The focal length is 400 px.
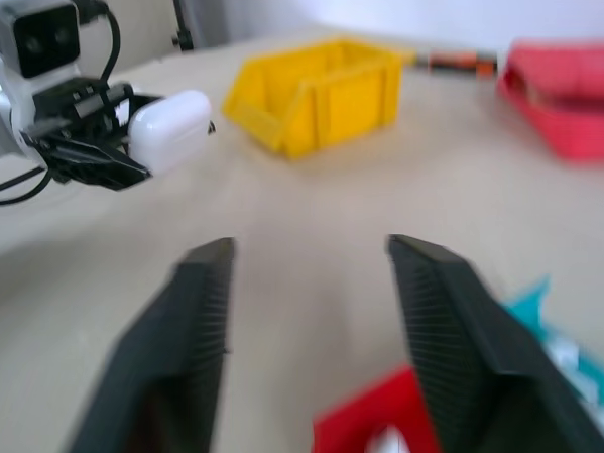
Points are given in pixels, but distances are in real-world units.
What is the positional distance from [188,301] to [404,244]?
0.167ft

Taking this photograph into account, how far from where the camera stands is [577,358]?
0.642 ft

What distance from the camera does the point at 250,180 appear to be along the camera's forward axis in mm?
386

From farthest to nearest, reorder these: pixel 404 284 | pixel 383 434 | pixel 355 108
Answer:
pixel 355 108 > pixel 383 434 > pixel 404 284

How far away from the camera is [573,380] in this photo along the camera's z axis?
0.19 metres

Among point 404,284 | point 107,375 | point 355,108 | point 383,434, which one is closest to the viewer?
point 107,375

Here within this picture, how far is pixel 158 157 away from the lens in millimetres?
216

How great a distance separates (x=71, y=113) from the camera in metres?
0.24

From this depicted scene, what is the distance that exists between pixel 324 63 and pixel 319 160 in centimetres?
16.4

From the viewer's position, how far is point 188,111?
0.729 feet

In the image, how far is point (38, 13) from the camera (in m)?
0.22

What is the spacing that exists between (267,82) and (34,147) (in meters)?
0.28

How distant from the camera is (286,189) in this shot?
37.0 centimetres

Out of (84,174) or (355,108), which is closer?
(84,174)

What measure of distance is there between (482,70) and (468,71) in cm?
1.9

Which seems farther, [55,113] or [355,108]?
[355,108]

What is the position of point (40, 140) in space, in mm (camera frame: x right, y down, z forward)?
(-159, -52, 235)

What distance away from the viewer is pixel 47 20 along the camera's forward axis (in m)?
0.22

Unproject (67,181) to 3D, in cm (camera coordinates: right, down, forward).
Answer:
(-15.4, -3.0, 25.5)

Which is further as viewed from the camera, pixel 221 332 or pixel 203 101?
pixel 203 101

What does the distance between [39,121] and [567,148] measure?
44.1 cm

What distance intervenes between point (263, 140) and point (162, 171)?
0.19 meters

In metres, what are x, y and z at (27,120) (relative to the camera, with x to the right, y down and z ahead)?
(-0.177, -0.068, 0.249)
